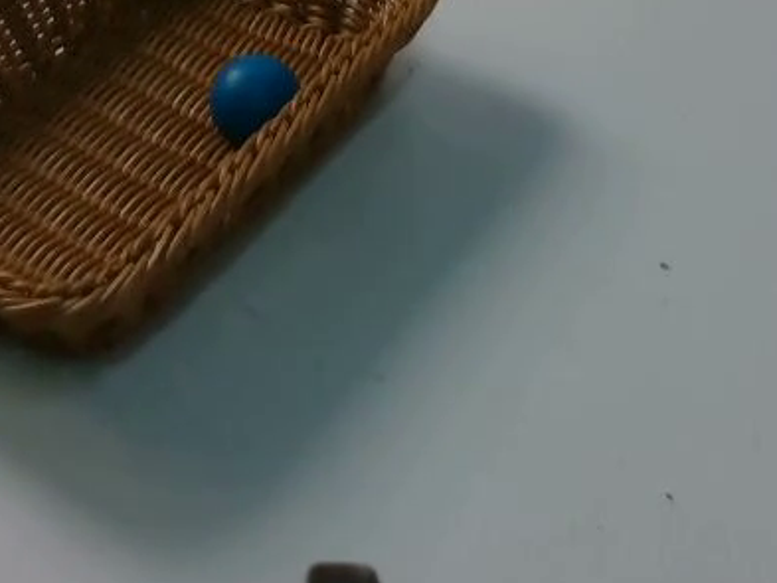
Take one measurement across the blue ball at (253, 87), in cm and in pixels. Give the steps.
Physical size ≈ 4.1 cm
Endpoints: (214, 120), (282, 63)
Apparent size = √((282 − 214)² + (120 − 63)²) = 89 px
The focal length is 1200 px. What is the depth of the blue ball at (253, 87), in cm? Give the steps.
Distance = focal length × physical size / apparent size = 1200 × 4.1 / 89 = 55.3 cm
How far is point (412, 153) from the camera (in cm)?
58.5
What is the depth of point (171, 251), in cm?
45.7
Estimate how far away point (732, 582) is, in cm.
42.9
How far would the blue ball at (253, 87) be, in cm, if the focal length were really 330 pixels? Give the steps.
Distance = focal length × physical size / apparent size = 330 × 4.1 / 89 = 15.2 cm
